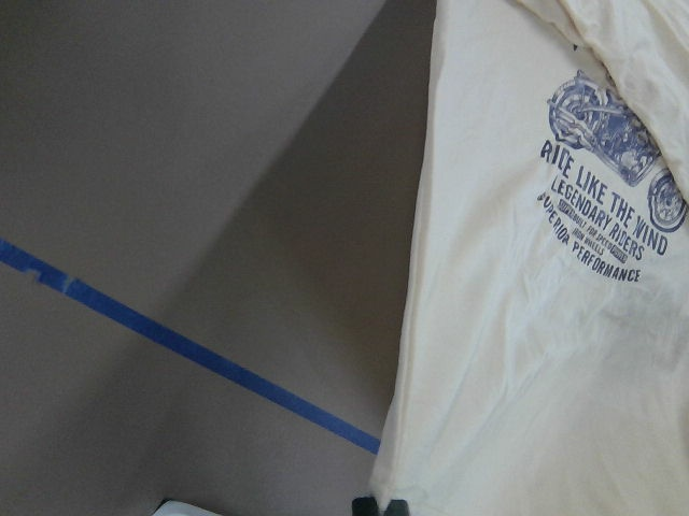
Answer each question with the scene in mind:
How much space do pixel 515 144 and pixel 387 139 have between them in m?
0.094

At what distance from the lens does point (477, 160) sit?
0.331 metres

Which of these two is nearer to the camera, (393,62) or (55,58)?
(55,58)

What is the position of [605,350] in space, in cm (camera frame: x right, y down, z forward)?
(20.9, 7.2, 40.2)

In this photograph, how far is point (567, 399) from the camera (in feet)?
1.271

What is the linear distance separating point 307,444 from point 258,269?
0.121 metres

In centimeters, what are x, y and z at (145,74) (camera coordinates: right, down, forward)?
(-10.9, -10.2, 27.4)

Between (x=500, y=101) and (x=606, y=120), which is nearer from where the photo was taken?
(x=500, y=101)

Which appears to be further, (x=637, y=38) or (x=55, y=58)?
(x=637, y=38)

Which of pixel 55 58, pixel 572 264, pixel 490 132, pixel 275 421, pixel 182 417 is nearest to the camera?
pixel 55 58

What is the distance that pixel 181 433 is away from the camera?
0.982ft

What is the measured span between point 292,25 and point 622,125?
0.878 ft

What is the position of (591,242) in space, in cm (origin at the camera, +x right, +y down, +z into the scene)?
(18.8, -1.4, 38.1)

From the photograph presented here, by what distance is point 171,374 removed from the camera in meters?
0.293

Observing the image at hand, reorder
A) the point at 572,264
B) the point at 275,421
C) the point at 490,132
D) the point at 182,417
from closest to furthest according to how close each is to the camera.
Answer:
the point at 182,417
the point at 275,421
the point at 490,132
the point at 572,264

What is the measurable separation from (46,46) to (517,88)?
0.952ft

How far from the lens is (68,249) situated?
27.0 cm

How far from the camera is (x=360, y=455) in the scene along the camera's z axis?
1.125ft

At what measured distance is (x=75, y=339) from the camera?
274mm

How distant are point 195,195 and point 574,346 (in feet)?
0.969

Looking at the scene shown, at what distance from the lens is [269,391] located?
12.40 inches

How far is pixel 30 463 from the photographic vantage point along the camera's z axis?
0.273 m

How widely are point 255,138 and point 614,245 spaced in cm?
28.7
